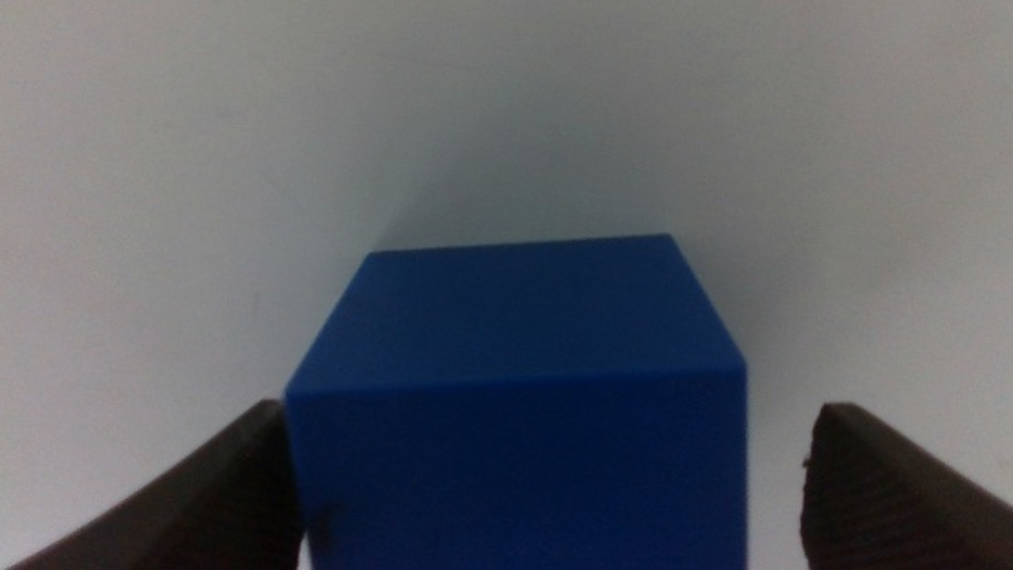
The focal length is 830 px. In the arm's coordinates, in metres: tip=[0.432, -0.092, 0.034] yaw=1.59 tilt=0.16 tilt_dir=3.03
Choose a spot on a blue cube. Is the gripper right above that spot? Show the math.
Blue cube: at (513, 396)
Going straight down, the gripper lands at: (551, 467)
Error right in the picture ~ -0.006 m
Error up in the picture ~ 0.020 m
Picture right, in the arm's axes = (cos(yaw), sin(yaw)) = (cos(1.59), sin(1.59)) = (-0.019, 1.000)
Picture up, in the arm's axes = (-sin(yaw), cos(yaw)) = (-1.000, -0.019)
Move = error right * picture right + error up * picture up = -0.006 * (-0.019, 1.000) + 0.020 * (-1.000, -0.019) = (-0.020, -0.006) m
New position = tip + move = (0.432, -0.092) + (-0.020, -0.006) = (0.412, -0.098) m
Length of the move = sqrt((-0.020)**2 + (-0.006)**2) = 0.021 m
Lined up (within 0.02 m)? 0.021 >= 0.02, so no
